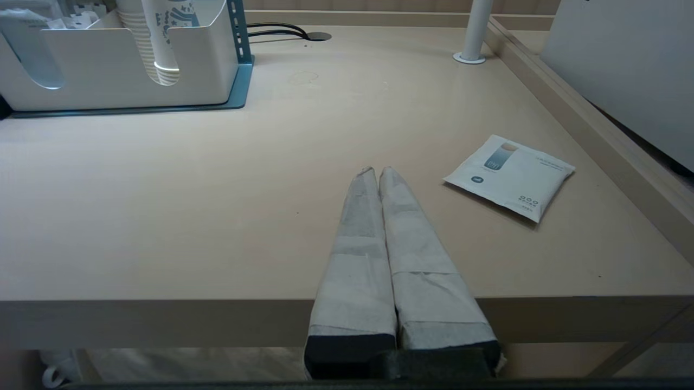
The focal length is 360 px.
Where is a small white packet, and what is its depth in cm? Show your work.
Position in the image: (512, 174)
Endpoints: (470, 156), (554, 194)
Size in pixels = √((554 − 470)² + (194 − 156)²) = 92 px
Actual size ≈ 9.5 cm
Depth = focal length × actual size ÷ size in pixels = 360 × 9.5 ÷ 92 = 37.2 cm
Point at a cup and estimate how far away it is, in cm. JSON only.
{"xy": [165, 17], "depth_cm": 41.8}
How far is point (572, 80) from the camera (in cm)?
53.2
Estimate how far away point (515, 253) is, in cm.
31.1
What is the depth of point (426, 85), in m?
0.557
